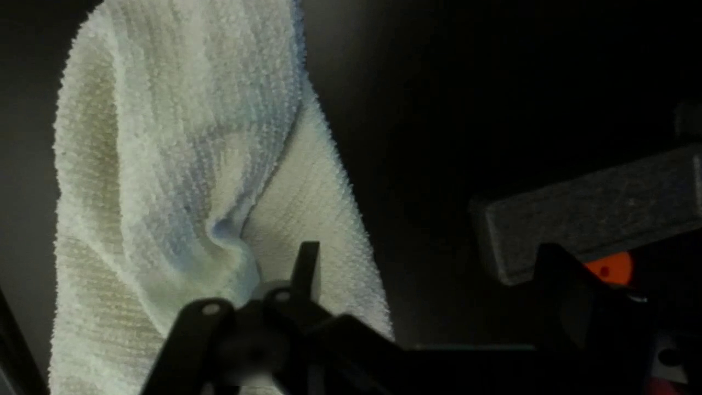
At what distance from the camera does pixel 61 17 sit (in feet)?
0.639

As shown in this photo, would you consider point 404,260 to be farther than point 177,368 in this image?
Yes

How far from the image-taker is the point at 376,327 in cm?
23.2

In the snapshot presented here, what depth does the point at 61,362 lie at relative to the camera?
8.15 inches

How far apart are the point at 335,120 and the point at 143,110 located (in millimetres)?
92

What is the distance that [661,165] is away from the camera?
0.708 feet

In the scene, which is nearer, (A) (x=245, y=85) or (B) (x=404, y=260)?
(A) (x=245, y=85)

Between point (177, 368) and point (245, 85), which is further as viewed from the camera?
point (245, 85)

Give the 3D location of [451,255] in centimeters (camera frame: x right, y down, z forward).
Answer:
(5.8, 3.3, 24.0)

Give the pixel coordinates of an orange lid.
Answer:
[611, 267]

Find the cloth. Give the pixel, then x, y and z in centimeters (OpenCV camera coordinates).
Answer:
(191, 165), at (-7.2, -1.5, 17.8)

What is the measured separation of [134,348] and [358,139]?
15.7 cm

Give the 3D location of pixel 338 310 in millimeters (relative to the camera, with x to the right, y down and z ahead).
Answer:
(-8, 61, 221)

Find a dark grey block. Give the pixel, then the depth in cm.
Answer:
(592, 212), 21.7 cm

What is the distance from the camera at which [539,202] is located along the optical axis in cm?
21.3

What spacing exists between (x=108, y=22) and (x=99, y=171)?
6.6 centimetres

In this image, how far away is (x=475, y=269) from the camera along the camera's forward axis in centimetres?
24.3

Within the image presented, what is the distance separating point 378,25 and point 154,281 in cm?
16.8

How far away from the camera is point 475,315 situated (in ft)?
0.817

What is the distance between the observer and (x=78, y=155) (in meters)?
0.182
